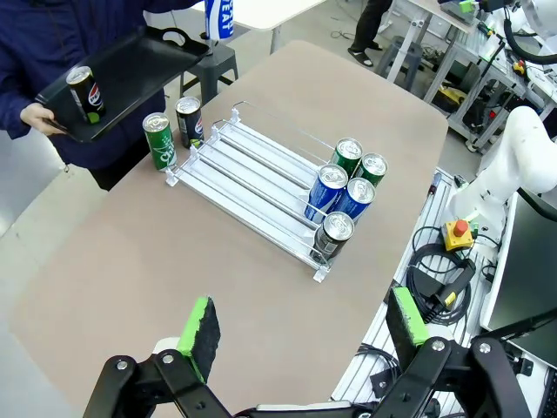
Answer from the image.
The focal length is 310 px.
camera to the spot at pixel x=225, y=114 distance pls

0.75 m

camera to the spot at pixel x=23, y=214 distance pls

1.46 m

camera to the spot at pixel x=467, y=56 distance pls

1.61 m

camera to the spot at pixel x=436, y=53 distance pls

2.68 m

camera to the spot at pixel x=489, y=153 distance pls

2.04 m

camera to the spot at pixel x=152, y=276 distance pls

0.55 m

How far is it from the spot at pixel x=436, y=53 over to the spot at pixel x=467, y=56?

1.31 m

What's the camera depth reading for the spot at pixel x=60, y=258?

0.53 m

